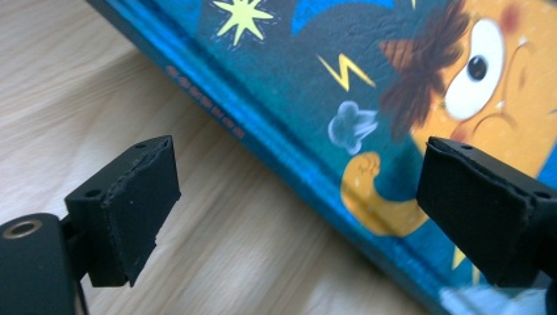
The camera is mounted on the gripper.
**Question:** Depth of the spot at [405, 12] from the viewer (millimeters)?
**Answer:** Somewhere near 102 mm.

**Question:** Work out how far the spot at [280, 142] is from the camera's viewpoint. (in millimeters)
**Answer:** About 93 mm from the camera.

**Question:** How much is the distance from the spot at [434, 276] to the spot at [327, 260] (millimeters)?
**Answer:** Close to 42 mm.

**Question:** What's the camera-distance offset of the spot at [335, 58] beyond the spot at [470, 222] (millimeters)?
**Answer:** Close to 26 mm.

**Question:** Guess how far the spot at [327, 260] is from the lens. (in millimeters)
**Answer:** Roughly 127 mm from the viewpoint.

**Question:** How far away from the viewer does the spot at [434, 276] sit (millimeters)?
**Answer:** It's about 108 mm away.

**Question:** How far away from the viewer does the spot at [302, 285] sit (millimeters)?
**Answer:** Maybe 119 mm.

